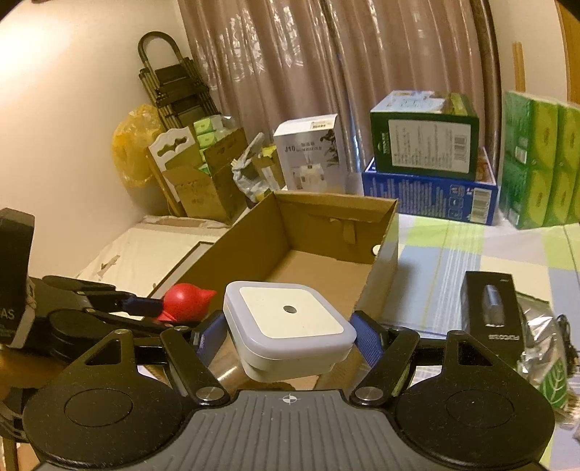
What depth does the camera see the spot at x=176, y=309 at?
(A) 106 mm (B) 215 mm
B
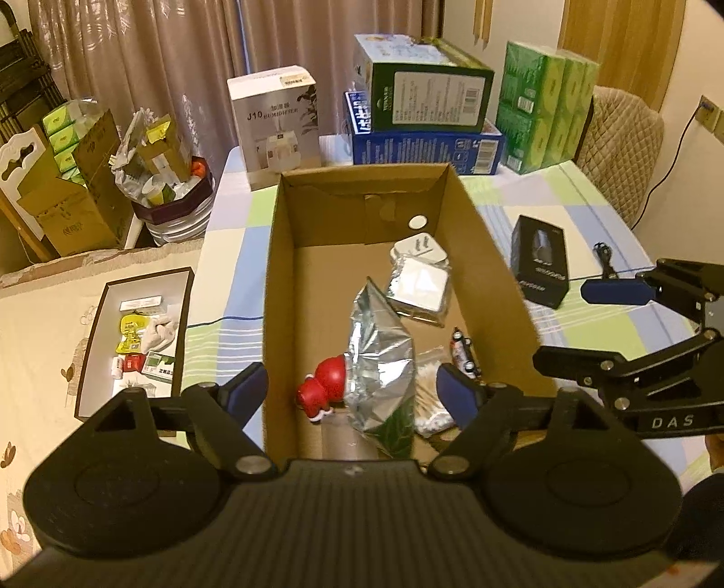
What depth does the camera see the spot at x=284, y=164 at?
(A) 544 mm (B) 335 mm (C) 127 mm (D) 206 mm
A
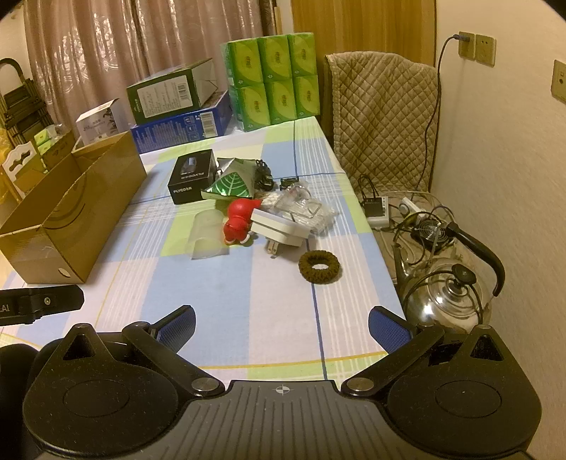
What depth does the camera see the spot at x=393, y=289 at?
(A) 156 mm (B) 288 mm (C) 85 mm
B
